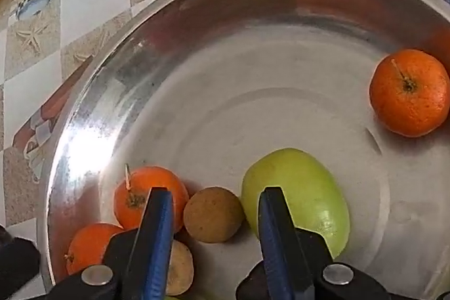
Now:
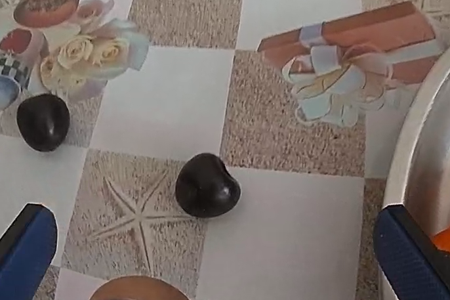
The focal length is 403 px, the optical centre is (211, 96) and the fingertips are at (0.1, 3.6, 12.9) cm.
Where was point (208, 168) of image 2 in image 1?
out of view
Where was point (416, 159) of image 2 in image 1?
[59, 190]
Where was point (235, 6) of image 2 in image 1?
[1, 119]
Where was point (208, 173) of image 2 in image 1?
out of view
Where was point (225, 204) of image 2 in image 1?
out of view
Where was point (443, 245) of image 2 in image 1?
[70, 252]
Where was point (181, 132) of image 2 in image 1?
out of view
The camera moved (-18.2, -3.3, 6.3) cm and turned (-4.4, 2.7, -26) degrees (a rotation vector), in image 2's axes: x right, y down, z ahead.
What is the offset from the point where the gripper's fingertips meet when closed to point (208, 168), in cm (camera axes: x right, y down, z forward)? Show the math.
Same point in image 1: out of view, so can't triangulate
Estimated depth: about 16.0 cm
Right of the camera = (x - centre x) * depth / focal length = (208 - 211) * 16.0 / 403 = -0.1 cm
Down from the camera = (y - centre y) * depth / focal length = (168 - 96) * 16.0 / 403 = 2.9 cm
From the fingertips = (right, down, depth) - fingertips = (-0.1, 2.9, 16.0) - (0.1, 3.6, 12.9) = (-0.2, -0.7, 3.1) cm
Between the fingers? no
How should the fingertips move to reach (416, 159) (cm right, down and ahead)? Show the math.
Same point in image 1: (59, 190)
Lens distortion: too large to triangulate
Estimated depth: about 13.9 cm
Right of the camera: about 7.9 cm
Down from the camera: about 2.4 cm
From the fingertips = (right, down, depth) - fingertips = (7.9, 2.4, 13.9) - (0.1, 3.6, 12.9) = (7.8, -1.2, 1.0) cm
Between the fingers? no
